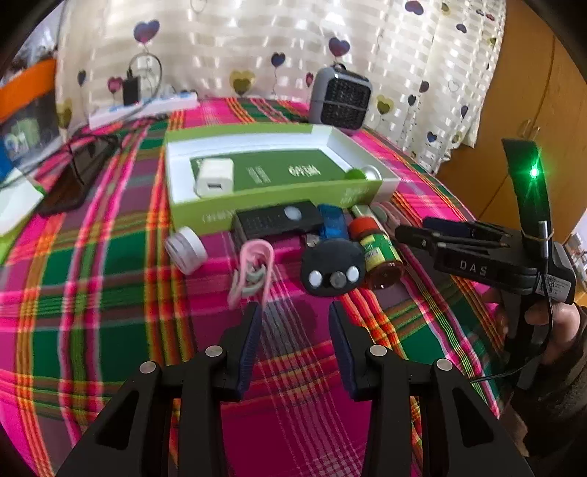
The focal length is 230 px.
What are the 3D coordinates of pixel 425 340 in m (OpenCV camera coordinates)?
(0.102, 0.069, 0.141)

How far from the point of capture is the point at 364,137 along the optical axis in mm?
430

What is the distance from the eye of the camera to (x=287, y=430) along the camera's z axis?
90 millimetres

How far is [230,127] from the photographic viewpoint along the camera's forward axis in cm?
23.9

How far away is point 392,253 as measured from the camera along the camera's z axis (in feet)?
0.49

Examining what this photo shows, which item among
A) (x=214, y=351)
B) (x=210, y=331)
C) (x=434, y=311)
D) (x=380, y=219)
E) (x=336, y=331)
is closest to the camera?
(x=214, y=351)

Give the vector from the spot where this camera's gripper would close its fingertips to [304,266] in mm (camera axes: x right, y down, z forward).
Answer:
(7, -24, 12)

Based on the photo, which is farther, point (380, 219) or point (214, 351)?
point (380, 219)

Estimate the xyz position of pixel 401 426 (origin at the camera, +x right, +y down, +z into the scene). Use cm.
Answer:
(2.9, 4.7, 4.1)

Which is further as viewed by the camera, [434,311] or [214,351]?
[434,311]

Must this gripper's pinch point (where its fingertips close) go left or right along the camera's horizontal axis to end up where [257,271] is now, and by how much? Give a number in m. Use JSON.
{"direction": "left", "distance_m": 0.022}

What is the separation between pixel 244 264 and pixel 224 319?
0.04 m

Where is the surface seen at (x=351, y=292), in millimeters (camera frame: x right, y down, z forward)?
(42, 32, 158)

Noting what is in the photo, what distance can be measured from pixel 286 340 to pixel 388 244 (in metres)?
0.10

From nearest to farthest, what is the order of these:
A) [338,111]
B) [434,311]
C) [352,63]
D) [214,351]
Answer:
[214,351] < [434,311] < [338,111] < [352,63]

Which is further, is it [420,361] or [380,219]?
[380,219]

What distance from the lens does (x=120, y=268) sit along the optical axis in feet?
0.42

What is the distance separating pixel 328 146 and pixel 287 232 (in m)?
0.23

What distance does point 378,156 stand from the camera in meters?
0.36

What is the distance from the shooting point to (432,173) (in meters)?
0.87

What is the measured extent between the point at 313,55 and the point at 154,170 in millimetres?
544

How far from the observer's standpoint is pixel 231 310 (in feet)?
0.43

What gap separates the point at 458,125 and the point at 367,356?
3.466ft

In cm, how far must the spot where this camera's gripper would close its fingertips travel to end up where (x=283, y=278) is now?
2.9

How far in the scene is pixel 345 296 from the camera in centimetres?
15.5

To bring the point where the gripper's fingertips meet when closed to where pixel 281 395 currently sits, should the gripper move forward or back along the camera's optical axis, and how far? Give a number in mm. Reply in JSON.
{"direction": "back", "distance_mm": 27}

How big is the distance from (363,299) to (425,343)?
0.06 metres
